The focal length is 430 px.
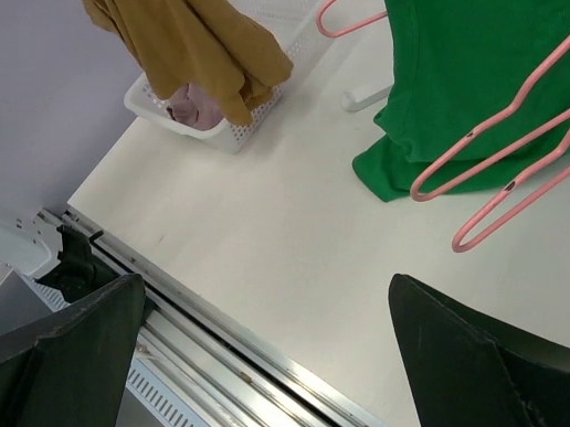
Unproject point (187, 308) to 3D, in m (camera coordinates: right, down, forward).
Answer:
(-0.149, 0.145, 0.650)

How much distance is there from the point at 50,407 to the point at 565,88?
0.524 metres

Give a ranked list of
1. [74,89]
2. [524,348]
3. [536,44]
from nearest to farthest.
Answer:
[524,348], [536,44], [74,89]

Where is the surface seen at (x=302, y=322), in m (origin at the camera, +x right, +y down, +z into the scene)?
(0.022, 0.146, 0.575)

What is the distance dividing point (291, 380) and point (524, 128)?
406mm

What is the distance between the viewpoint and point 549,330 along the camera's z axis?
47.3cm

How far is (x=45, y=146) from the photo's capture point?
2.779 ft

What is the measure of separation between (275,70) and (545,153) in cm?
36.5

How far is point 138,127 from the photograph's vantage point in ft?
2.997

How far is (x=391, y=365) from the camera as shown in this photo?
51.0cm

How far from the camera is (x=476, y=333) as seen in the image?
0.298 ft

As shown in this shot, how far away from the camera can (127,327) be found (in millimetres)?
128

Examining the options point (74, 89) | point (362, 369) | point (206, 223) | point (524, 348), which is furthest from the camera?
point (74, 89)

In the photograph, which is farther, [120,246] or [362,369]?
[120,246]

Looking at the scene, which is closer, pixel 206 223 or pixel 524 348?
pixel 524 348

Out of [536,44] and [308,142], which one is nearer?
[536,44]

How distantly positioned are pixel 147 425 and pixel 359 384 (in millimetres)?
298

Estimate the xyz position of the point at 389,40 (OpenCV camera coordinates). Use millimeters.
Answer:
(186, -309, 780)

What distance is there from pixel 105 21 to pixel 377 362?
1.780 feet

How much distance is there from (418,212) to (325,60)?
14.70 inches

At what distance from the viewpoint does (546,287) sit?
49.6 cm

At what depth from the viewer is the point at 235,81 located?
1.971 feet

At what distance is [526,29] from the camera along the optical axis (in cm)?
38.2
